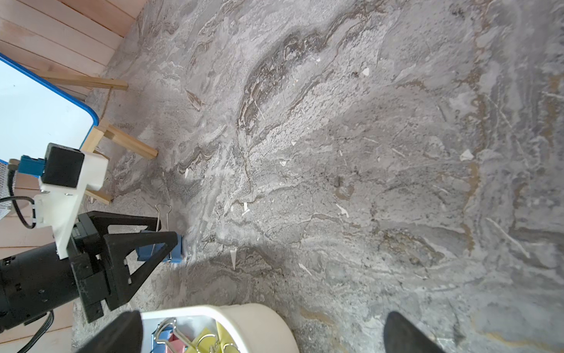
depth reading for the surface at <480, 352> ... 14 centimeters
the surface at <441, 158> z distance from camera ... 17 centimeters
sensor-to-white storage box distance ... 18 centimeters
